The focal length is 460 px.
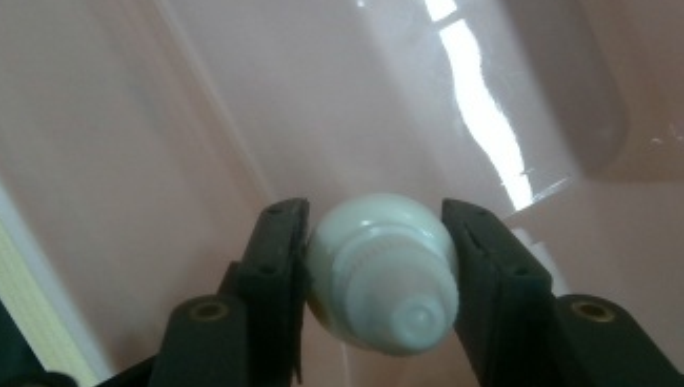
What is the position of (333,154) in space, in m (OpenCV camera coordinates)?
(-0.004, -0.016, 0.191)

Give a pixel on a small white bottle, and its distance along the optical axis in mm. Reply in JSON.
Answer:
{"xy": [381, 272], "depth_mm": 75}

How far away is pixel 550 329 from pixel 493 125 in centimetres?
13.0

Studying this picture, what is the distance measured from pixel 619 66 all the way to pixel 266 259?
166 mm

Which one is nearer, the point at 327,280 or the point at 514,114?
the point at 327,280

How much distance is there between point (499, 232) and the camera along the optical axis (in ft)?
0.289

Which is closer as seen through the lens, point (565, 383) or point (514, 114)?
point (565, 383)

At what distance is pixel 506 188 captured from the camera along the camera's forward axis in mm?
190

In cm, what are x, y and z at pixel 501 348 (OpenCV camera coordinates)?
(2.6, 2.5, 7.5)

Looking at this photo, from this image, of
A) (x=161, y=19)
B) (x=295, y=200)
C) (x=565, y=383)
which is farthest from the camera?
(x=161, y=19)

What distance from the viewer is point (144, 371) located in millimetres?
62

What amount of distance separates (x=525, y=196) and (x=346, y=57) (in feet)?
0.305

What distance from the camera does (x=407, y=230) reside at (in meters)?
0.083

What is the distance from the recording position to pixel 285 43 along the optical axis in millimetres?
185

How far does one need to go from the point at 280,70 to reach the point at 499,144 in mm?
94

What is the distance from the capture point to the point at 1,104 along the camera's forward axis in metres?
0.070

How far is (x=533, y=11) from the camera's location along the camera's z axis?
179 mm

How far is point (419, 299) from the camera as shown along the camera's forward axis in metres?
0.071
